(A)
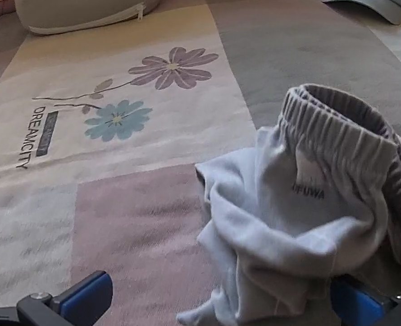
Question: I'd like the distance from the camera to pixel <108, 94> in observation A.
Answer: The estimated depth of pixel <108, 94> in observation A from the camera is 15.3 in.

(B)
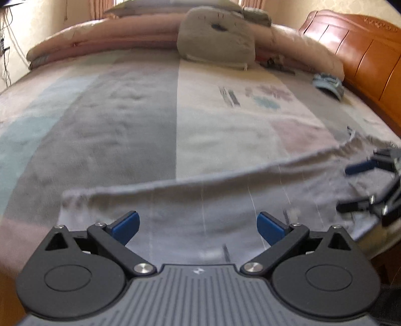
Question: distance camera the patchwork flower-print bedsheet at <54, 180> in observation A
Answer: Relative to the camera, the patchwork flower-print bedsheet at <54, 180> in observation A sits at a depth of 11.8 in.

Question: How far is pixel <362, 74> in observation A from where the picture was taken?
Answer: The estimated depth of pixel <362, 74> in observation A from the camera is 14.7 in.

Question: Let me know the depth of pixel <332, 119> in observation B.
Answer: The distance from the camera to pixel <332, 119> in observation B comes out to 16.2 in.

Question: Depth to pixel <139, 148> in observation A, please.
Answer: Pixel <139, 148> in observation A has a depth from the camera of 12.4 in.

